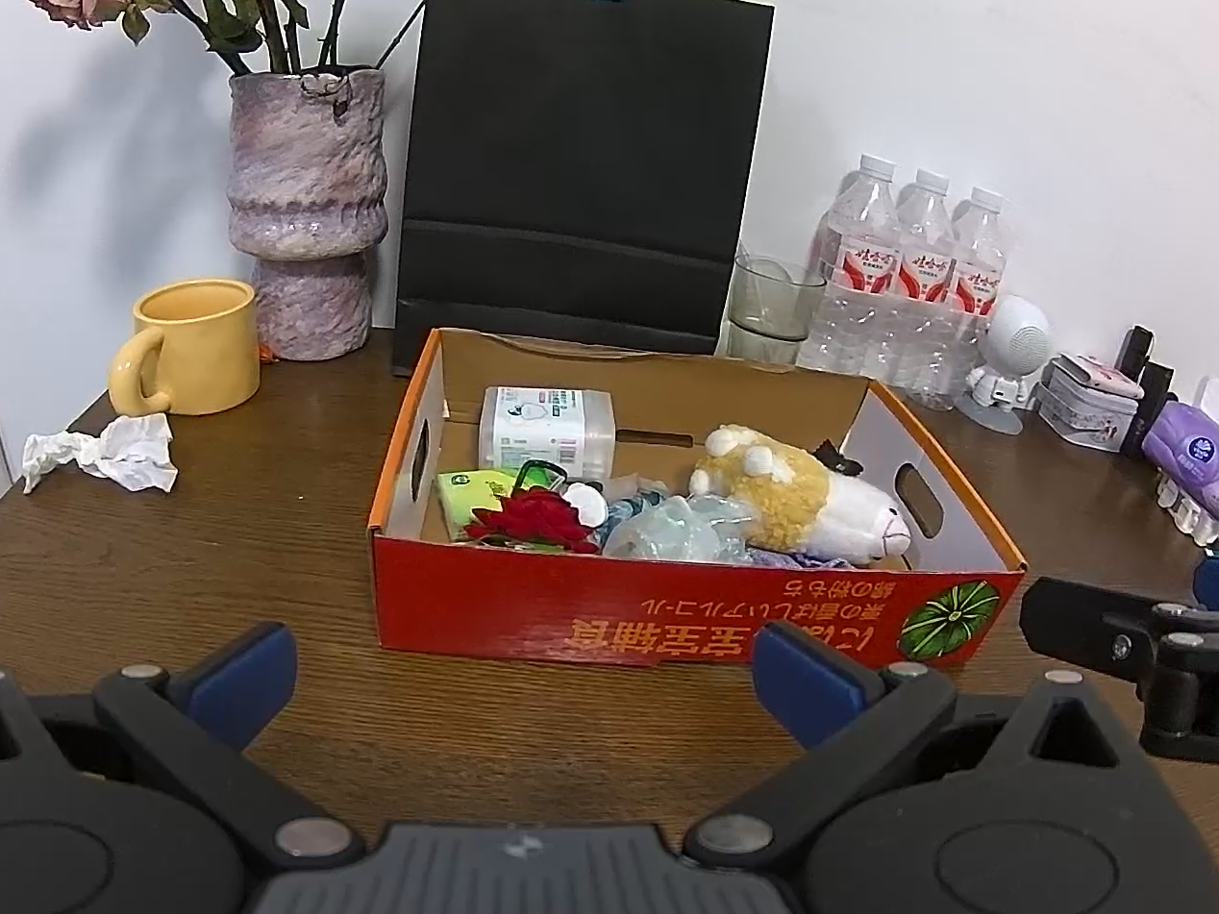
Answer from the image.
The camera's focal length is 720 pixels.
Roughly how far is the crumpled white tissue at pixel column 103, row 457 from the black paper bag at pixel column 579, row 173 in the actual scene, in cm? Roughly 38.5 centimeters
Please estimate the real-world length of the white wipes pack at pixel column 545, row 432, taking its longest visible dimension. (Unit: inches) Roughly 3.3 inches
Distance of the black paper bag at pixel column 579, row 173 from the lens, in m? Roughly 0.497 meters
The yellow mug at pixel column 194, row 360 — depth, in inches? Roughly 18.5 inches
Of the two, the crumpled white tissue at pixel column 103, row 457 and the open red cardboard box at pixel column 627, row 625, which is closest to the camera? The open red cardboard box
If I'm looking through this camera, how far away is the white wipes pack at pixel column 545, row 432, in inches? Roughly 17.1 inches
